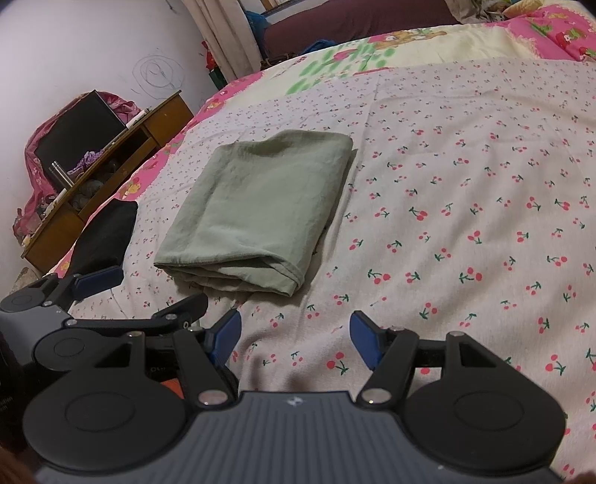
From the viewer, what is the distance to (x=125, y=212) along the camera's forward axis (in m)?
0.563

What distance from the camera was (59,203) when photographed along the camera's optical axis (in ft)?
3.224

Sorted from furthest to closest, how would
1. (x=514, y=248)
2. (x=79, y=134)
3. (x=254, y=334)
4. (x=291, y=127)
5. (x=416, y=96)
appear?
1. (x=79, y=134)
2. (x=291, y=127)
3. (x=416, y=96)
4. (x=254, y=334)
5. (x=514, y=248)

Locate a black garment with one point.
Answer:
(104, 235)

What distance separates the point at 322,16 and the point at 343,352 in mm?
2253

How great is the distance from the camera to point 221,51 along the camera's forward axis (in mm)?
1907

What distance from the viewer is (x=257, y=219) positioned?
289 millimetres

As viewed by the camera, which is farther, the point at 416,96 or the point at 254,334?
the point at 416,96

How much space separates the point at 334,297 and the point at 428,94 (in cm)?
39.7

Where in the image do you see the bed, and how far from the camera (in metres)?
(465, 179), 0.234 metres

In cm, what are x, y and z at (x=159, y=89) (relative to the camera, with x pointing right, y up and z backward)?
(-106.2, 126.6, -177.3)

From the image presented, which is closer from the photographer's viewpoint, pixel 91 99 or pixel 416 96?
pixel 416 96

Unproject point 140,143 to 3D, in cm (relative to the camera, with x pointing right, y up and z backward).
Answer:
(-88.1, 60.8, -136.2)

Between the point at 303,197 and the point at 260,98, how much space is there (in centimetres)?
64.7

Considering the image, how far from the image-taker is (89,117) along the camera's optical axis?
49.37 inches

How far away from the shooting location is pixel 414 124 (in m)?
0.335

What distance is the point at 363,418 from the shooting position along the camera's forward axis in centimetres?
4.9

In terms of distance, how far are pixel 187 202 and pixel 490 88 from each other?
1.707 feet

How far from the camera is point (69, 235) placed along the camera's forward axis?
3.400 ft

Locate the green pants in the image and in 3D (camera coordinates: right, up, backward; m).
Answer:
[260,209], at (-0.035, 0.043, -0.299)
